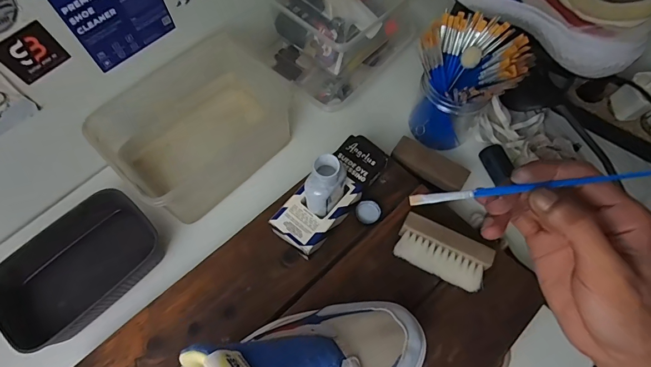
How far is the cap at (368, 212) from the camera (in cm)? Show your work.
Edges: (355, 212), (381, 212)
True size across the line of sight ≈ 3.1 cm
Size in pixels = 381 − 355 = 26 px
Focal length ≈ 370 px
Distance = focal length × true size / size in pixels = 370 × 3.1 / 26 = 44.1 cm
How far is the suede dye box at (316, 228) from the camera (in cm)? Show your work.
Edges: (376, 146), (286, 242)
True size across the line of sight ≈ 14.9 cm
Size in pixels = √((376 − 286)² + (242 − 146)²) = 132 px
Distance = focal length × true size / size in pixels = 370 × 14.9 / 132 = 41.8 cm
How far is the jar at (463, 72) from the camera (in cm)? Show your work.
Edges: (511, 25), (410, 131)
True size across the line of sight ≈ 18.5 cm
Size in pixels = √((511 − 410)² + (131 − 25)²) = 146 px
Distance = focal length × true size / size in pixels = 370 × 18.5 / 146 = 46.9 cm
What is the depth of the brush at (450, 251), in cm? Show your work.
Edges: (402, 225), (490, 267)
True size across the line of sight ≈ 10.4 cm
Size in pixels = √((490 − 402)² + (267 − 225)²) = 98 px
Distance = focal length × true size / size in pixels = 370 × 10.4 / 98 = 39.3 cm
